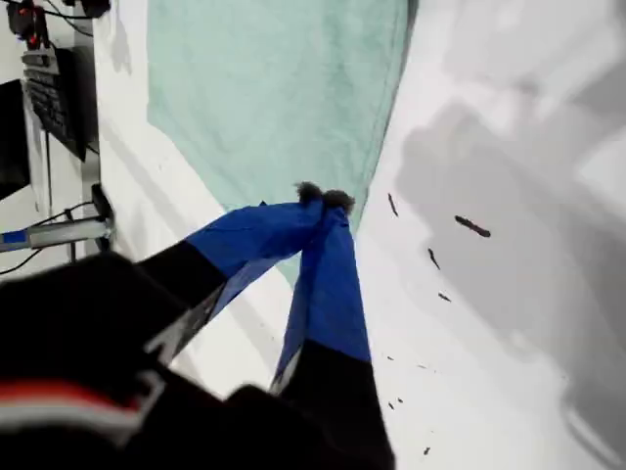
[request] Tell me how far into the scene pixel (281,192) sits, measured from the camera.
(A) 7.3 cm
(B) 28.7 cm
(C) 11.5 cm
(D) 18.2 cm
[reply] (B) 28.7 cm
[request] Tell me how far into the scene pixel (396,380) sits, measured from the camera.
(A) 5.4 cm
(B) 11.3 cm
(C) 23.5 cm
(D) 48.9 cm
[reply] (C) 23.5 cm
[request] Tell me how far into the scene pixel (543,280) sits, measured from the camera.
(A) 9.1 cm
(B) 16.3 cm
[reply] (B) 16.3 cm
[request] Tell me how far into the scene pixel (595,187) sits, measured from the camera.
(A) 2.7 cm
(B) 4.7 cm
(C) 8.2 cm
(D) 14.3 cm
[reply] (D) 14.3 cm
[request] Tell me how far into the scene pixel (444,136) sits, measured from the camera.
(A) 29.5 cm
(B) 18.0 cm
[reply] (B) 18.0 cm
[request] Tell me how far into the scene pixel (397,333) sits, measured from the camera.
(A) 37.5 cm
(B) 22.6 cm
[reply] (B) 22.6 cm
